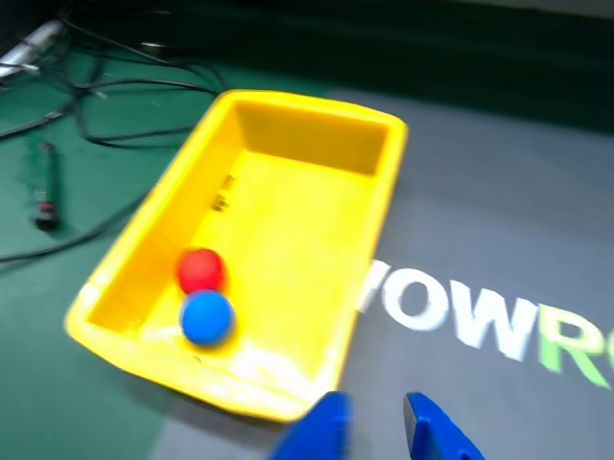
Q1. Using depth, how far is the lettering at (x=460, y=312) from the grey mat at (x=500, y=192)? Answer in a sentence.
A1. It comes to 11.2 centimeters.

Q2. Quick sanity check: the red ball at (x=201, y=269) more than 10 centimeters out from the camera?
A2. Yes

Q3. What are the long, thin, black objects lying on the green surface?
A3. Cables

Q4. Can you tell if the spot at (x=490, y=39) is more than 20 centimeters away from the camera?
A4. Yes

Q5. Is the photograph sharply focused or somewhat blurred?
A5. The photograph is somewhat blurred.

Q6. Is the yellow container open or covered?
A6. Open, without a cover

